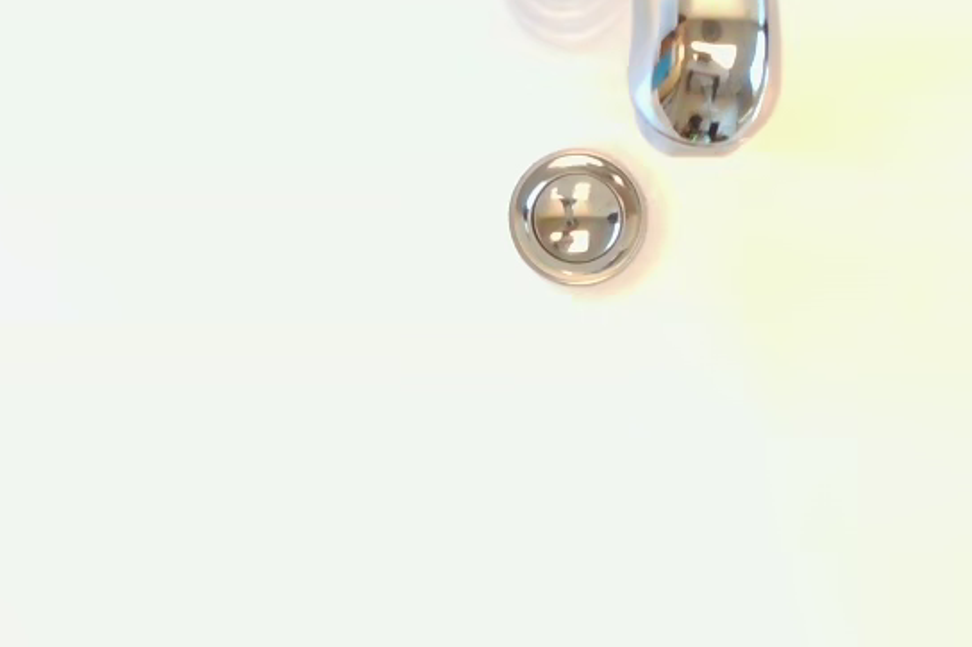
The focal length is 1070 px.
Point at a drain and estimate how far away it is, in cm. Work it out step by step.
Position in the image: (578, 217)
Edge pixels: (510, 218), (644, 218)
Span in the image = 644 - 510 = 134 px
Real span ≈ 5.8 cm
Depth = focal length × real span / span in the image = 1070 × 5.8 / 134 = 46.3 cm
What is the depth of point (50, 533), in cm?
45.9
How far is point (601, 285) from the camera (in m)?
0.46
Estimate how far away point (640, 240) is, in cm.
46.3
